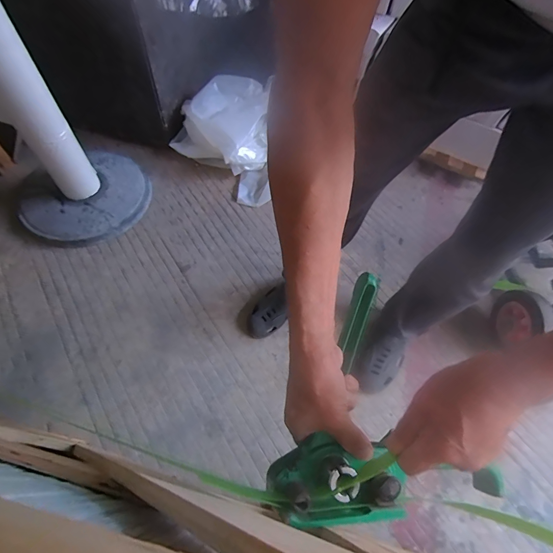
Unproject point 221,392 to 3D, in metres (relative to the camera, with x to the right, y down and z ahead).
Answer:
(-0.143, 0.300, 0.862)

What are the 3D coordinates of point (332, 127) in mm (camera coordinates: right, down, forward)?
(52, -138, 308)

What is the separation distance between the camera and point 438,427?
0.915 ft

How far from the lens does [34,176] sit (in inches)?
50.26

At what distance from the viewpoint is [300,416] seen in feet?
1.07

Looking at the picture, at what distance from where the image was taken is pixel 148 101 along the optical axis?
4.019 feet

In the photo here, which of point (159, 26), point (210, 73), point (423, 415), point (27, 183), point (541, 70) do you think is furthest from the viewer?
point (210, 73)

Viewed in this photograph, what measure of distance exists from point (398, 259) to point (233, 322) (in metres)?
0.59

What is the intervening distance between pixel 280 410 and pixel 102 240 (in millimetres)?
780

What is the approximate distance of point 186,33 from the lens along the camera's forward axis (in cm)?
122.3

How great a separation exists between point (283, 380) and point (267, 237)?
1.533 ft

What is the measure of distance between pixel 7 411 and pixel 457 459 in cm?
96.5

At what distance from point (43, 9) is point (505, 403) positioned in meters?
1.29

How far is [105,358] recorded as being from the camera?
0.89 m

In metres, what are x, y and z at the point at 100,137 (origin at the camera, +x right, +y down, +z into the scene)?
(-0.737, -0.582, 1.388)

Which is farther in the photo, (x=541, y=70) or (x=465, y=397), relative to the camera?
(x=541, y=70)

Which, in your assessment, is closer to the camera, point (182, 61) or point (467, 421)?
point (467, 421)

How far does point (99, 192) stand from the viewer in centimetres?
114.1

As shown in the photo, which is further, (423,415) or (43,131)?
(43,131)

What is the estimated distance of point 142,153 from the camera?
1344 millimetres

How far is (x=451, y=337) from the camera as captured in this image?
94.9cm

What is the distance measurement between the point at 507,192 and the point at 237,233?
2.657ft

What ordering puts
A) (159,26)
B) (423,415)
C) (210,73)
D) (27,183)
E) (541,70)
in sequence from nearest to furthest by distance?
1. (423,415)
2. (541,70)
3. (159,26)
4. (27,183)
5. (210,73)
